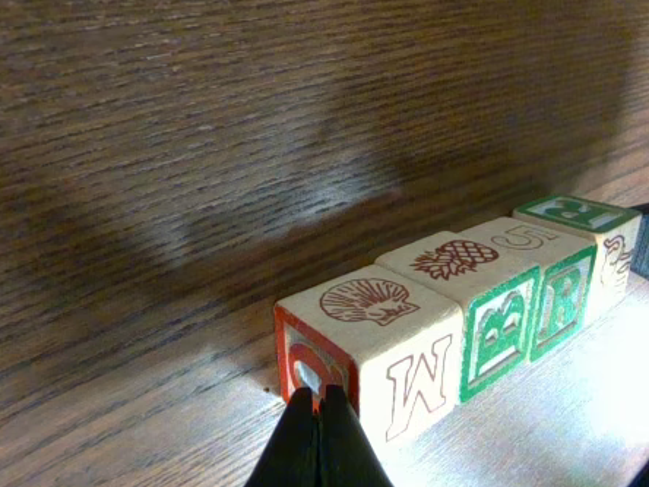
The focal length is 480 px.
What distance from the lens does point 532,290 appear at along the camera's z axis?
0.386 feet

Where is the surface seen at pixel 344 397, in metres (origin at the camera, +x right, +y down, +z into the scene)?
(0.004, 0.028, 0.087)

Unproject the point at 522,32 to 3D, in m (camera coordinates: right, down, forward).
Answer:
(0.057, -0.061, 0.137)

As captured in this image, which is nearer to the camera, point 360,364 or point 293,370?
point 360,364

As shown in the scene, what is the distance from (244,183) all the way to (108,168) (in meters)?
0.03

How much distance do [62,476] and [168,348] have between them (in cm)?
3.1

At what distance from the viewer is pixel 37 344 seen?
8.1 cm

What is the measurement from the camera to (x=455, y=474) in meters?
0.19

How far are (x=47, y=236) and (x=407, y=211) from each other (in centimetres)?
8.5

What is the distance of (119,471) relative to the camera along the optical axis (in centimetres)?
9.8

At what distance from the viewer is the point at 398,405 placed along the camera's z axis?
96 mm

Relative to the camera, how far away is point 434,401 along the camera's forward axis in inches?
4.09

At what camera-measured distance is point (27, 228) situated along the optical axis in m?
0.08

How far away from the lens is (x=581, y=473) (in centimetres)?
30.0

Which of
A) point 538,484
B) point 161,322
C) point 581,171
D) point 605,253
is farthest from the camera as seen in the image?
point 538,484

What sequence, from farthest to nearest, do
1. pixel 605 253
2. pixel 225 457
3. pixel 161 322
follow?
pixel 605 253 > pixel 225 457 > pixel 161 322

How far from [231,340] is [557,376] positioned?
18.6cm

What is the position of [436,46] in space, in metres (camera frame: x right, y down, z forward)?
(0.028, -0.049, 0.118)

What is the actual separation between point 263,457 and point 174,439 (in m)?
0.05

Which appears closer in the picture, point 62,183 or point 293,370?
point 62,183

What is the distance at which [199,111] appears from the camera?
87 mm

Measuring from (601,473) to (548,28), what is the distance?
1.046ft

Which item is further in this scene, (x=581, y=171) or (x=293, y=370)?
(x=581, y=171)
